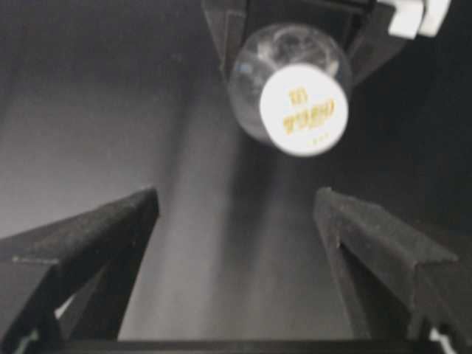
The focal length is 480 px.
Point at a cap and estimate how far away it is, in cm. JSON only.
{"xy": [303, 110], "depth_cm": 18.0}
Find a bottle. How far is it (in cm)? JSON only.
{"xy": [254, 66], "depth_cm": 24.1}
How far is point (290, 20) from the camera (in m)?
0.35
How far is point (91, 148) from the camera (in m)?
0.39
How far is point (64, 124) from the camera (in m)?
0.39
